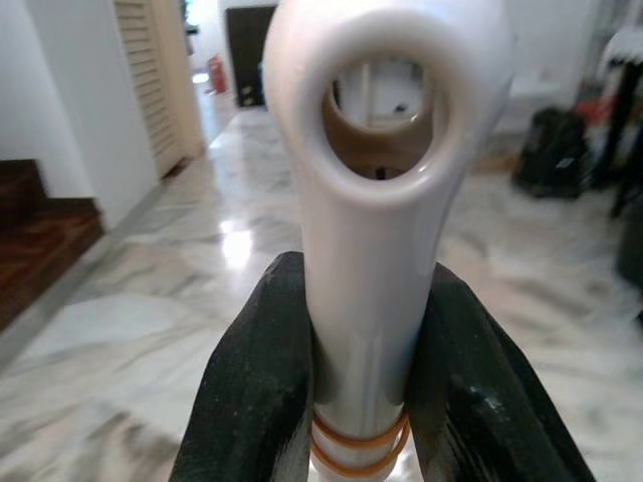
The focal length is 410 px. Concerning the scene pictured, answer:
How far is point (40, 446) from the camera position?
927mm

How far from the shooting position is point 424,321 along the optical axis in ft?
0.238

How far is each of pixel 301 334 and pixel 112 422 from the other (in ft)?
3.678

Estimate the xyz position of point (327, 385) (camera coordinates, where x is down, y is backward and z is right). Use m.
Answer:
(0.026, -0.074, 0.000)

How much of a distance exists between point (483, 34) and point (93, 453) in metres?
1.131

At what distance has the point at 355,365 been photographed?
0.069 metres

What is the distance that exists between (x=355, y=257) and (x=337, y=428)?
4.2cm

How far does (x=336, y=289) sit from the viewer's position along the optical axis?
62mm

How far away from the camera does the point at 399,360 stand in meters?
0.071

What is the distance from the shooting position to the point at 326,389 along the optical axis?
7.5 centimetres

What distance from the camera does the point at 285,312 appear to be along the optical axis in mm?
68

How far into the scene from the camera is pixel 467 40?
0.203 ft

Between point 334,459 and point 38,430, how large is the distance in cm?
118.0

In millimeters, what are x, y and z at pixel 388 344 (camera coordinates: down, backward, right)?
(17, -67, 10)

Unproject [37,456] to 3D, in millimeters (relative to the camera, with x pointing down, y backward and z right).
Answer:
(483, -907, -645)

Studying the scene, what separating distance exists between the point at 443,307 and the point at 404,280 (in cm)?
1.6

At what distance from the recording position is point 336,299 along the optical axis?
0.063 meters
